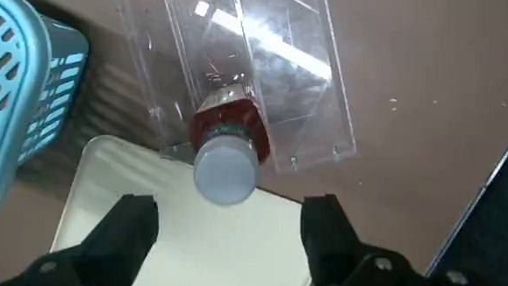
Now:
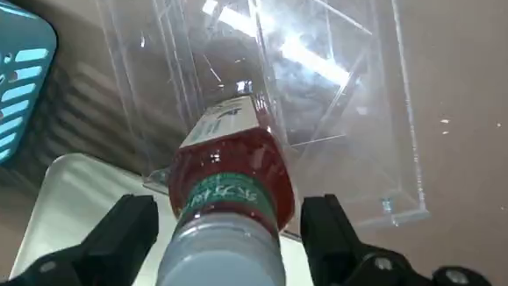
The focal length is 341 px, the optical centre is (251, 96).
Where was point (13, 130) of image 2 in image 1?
[58, 117]
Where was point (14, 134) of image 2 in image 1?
[58, 121]
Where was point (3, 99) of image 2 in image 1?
[56, 92]
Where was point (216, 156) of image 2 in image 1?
[219, 116]
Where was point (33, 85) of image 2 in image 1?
[73, 82]
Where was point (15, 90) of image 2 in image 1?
[62, 86]
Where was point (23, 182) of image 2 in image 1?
[64, 160]
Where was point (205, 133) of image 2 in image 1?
[212, 103]
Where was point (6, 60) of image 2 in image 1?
[60, 63]
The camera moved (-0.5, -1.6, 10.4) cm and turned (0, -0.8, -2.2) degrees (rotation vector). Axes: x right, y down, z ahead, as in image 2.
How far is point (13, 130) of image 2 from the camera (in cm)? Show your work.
In image 1: (58, 117)
Lens distortion: small
Corrected for the turn = (58, 117) rotated by (0, 0.8, 2.2) degrees = (64, 110)
Shift in x = 64 - 13 = 51 px
Pixels from centre = 64 - 251 = -187 px
Depth = (focal length * move right - pixels from centre * move ahead) / shift = (341 * (-0.5) - (-187) * 10.4) / 51 = (-170.5 - (-1944.8)) / 51 = 1774.3 / 51 = 34.8 cm
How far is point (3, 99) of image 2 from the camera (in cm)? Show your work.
In image 1: (56, 92)
Lens distortion: small
Corrected for the turn = (56, 92) rotated by (0, 0.8, 2.2) degrees = (63, 85)
Shift in x = 63 - 3 = 60 px
Pixels from centre = 63 - 251 = -188 px
Depth = (focal length * move right - pixels from centre * move ahead) / shift = (341 * (-0.5) - (-188) * 10.4) / 60 = (-170.5 - (-1955.2)) / 60 = 1784.7 / 60 = 29.7 cm
